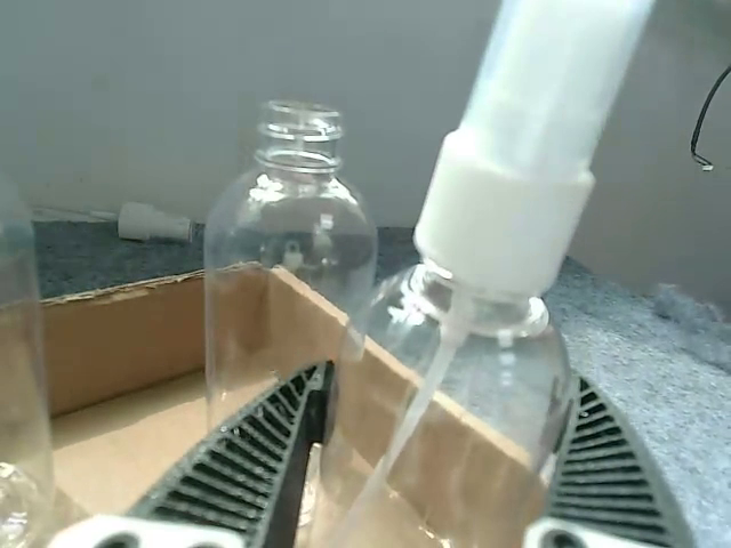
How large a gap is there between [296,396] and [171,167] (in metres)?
0.273

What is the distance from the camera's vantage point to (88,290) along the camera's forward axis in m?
0.249

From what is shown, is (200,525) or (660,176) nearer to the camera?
(200,525)

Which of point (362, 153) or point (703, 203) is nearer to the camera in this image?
point (362, 153)

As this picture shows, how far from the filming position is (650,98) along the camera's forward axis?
1.653 ft

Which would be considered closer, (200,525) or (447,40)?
(200,525)

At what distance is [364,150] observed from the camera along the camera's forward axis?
393 mm

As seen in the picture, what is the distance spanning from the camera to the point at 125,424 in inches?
6.81

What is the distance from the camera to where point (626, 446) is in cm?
9.3

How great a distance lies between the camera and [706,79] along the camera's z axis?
1.723 feet

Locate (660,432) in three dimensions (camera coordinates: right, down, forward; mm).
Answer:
(127, 71, 232)

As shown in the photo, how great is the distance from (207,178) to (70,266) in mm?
111

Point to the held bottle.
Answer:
(458, 376)

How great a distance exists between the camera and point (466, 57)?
0.396 meters

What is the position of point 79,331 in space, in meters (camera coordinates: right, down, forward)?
(-0.092, 0.017, 0.158)

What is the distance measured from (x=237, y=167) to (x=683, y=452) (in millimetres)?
304

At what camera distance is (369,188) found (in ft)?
1.346

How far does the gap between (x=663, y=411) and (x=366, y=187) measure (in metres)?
0.255
